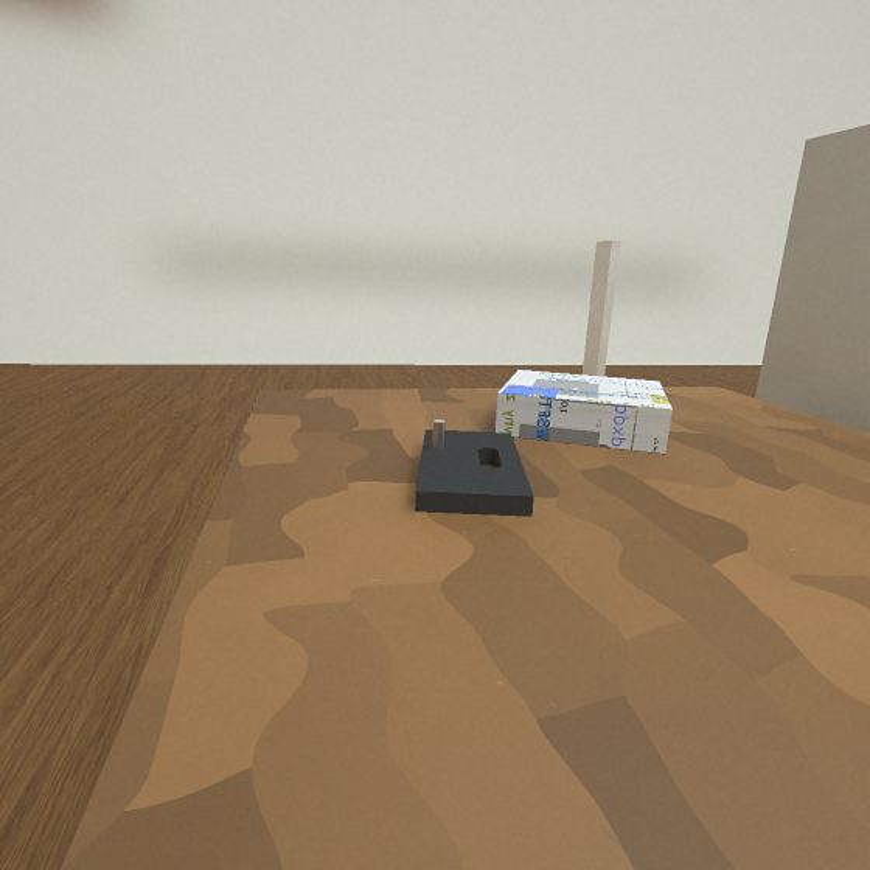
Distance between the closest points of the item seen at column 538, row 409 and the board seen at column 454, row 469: 3.5 cm
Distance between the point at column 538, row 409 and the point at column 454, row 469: 14.8 cm
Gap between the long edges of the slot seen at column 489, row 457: 1.6 cm
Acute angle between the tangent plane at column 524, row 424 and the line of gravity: 0 degrees
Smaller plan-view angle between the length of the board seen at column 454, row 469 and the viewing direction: 1 degree
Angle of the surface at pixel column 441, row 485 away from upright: 88 degrees
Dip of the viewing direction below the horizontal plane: 16 degrees
